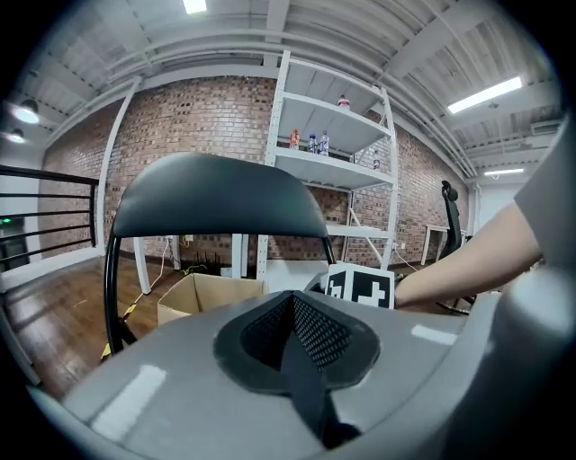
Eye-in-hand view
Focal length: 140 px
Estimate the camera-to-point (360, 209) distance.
1.588 meters.
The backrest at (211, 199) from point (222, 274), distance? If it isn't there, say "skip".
1.209 meters.
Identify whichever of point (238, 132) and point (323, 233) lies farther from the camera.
Point (238, 132).
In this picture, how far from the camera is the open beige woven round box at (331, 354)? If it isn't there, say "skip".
skip
